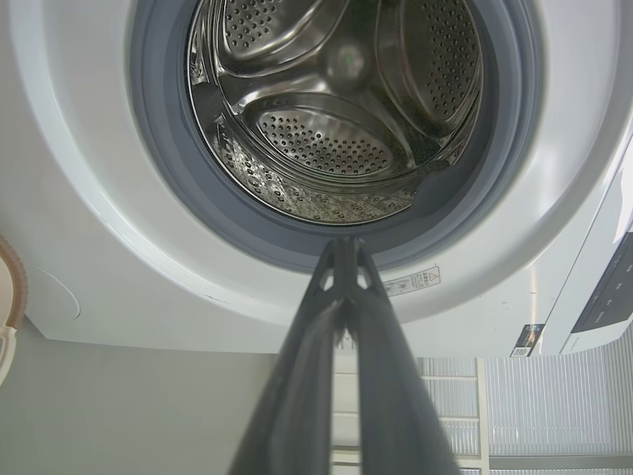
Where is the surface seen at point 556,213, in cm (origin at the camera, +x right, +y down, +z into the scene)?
(23.1, -2.3, 28.7)

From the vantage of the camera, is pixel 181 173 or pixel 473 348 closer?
pixel 181 173

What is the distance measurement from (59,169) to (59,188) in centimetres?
2.2

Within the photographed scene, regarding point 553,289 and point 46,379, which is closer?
point 553,289

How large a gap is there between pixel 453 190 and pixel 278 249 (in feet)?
0.65

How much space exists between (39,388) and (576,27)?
80.5 cm

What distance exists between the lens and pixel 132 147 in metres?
0.32

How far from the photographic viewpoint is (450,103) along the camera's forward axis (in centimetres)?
59.4

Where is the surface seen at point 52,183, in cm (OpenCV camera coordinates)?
(-25.5, -5.3, 33.1)

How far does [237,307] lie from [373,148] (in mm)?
447

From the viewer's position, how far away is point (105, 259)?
38.4 cm

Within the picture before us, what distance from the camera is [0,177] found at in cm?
33.6

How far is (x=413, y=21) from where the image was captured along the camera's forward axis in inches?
20.76

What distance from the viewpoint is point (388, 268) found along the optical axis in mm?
364

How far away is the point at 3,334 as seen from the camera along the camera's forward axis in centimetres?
34.9

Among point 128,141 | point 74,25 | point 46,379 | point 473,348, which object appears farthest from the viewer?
point 46,379

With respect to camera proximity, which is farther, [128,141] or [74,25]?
[128,141]

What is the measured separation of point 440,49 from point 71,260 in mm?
636

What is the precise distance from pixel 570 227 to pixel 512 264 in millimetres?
66

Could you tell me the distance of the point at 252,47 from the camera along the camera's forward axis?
1.969 feet

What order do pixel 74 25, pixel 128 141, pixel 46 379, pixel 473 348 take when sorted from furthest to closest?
pixel 46 379 → pixel 473 348 → pixel 128 141 → pixel 74 25

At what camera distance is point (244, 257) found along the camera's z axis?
386 millimetres

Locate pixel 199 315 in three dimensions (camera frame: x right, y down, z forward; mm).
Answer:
(-145, 97, 423)
